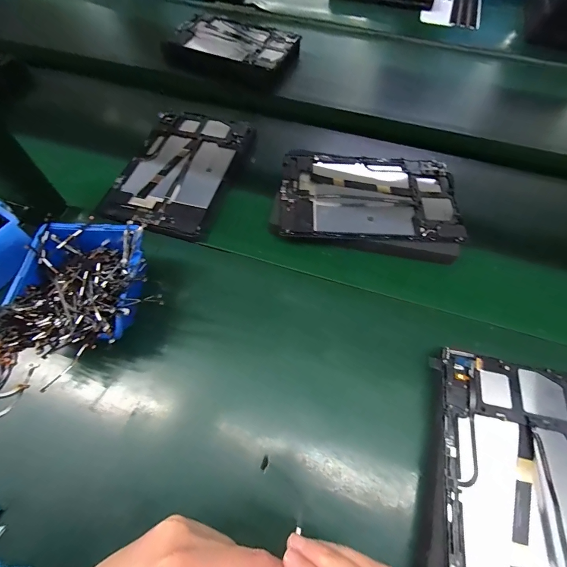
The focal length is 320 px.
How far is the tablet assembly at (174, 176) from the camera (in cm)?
48.4
